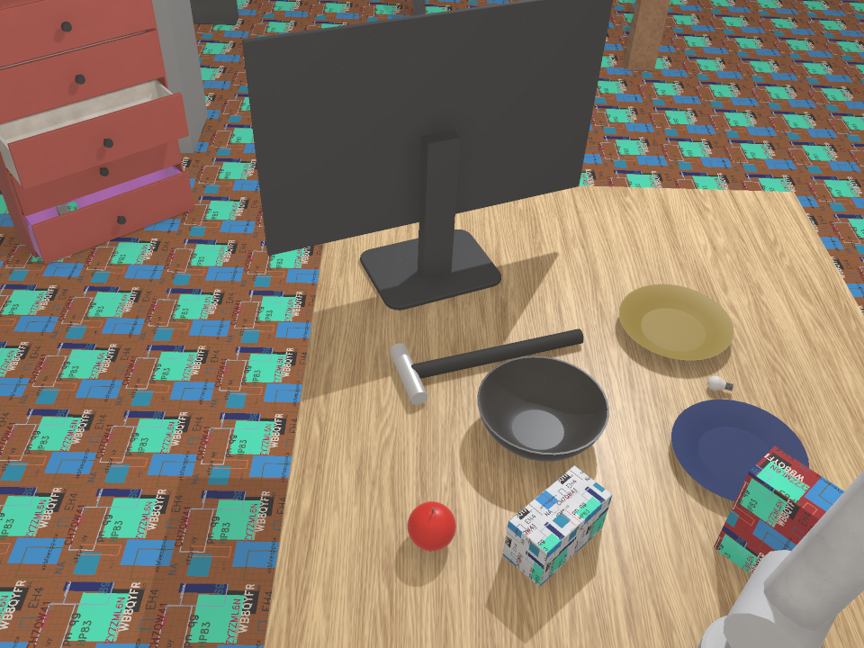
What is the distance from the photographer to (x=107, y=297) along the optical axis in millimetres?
2524

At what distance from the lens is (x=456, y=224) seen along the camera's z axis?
5.351ft

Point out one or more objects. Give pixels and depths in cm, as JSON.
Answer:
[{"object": "hammer", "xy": [472, 359], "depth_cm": 133.1}, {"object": "box", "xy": [774, 509], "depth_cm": 100.8}]

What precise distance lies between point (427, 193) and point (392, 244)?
8.35 inches

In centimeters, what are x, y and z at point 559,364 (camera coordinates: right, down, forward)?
(19.2, 6.0, 128.0)

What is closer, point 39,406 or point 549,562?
point 549,562

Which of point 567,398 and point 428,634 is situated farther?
point 567,398

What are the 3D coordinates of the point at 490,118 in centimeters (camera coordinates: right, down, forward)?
(9.3, -32.9, 135.8)

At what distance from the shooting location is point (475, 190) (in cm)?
144.3

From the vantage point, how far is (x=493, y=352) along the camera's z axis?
52.79 inches

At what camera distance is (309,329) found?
245.4 centimetres

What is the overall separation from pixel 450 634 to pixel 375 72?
0.769m

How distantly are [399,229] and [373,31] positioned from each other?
48.8 cm

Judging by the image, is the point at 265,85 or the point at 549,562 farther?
the point at 265,85

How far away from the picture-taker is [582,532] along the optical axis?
107.6 centimetres

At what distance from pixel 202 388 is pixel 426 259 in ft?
3.438

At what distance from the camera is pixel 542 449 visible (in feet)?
4.022

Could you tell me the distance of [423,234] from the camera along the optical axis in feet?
4.691
